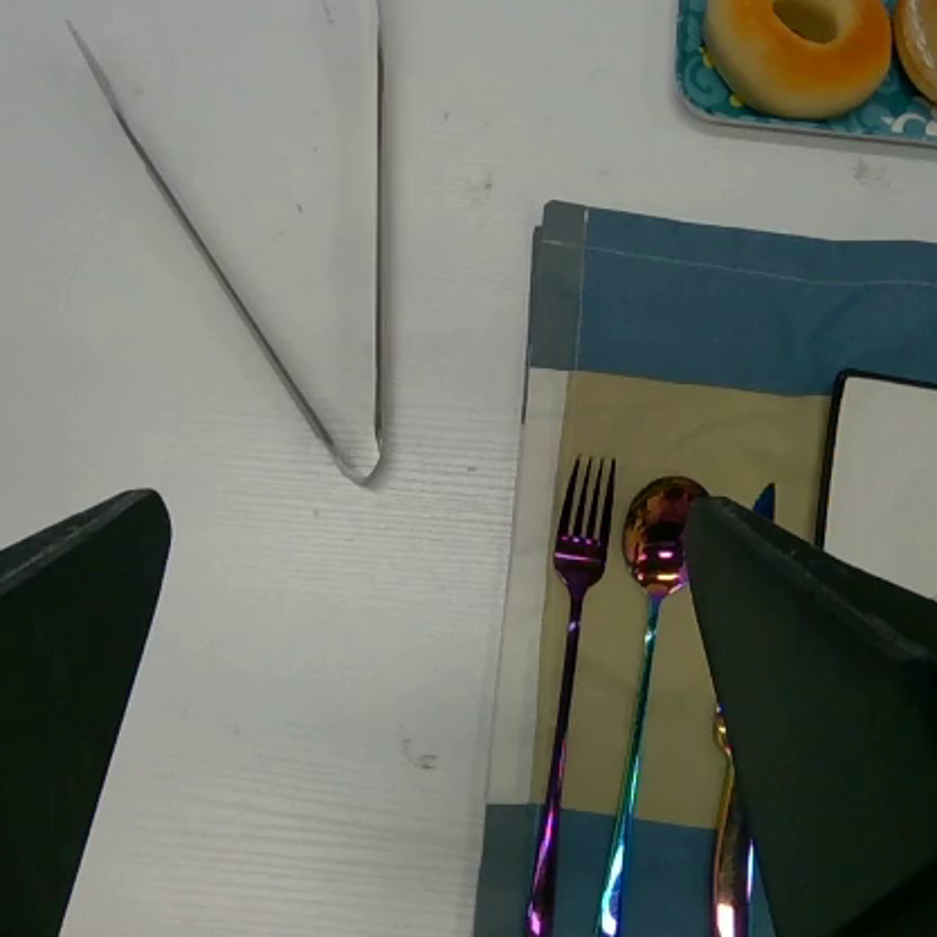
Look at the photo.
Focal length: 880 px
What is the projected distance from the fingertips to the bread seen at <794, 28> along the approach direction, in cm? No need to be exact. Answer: 34 centimeters
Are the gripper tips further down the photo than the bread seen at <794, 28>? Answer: yes
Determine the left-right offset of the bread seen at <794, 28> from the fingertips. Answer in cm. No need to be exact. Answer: 17 centimeters right
